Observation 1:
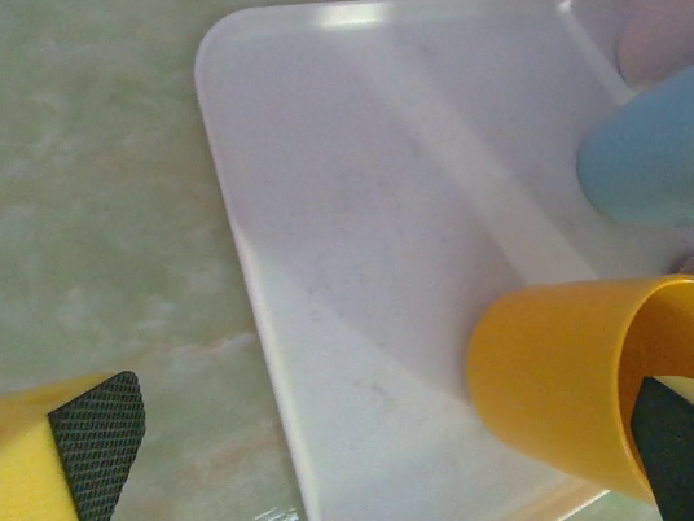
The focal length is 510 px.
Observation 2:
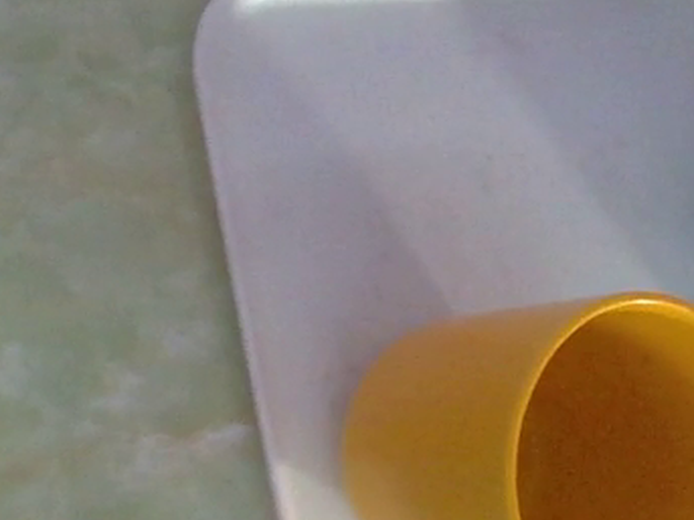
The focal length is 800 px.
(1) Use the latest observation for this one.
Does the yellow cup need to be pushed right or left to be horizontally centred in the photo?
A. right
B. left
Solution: B
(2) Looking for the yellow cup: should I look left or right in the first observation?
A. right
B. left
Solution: A
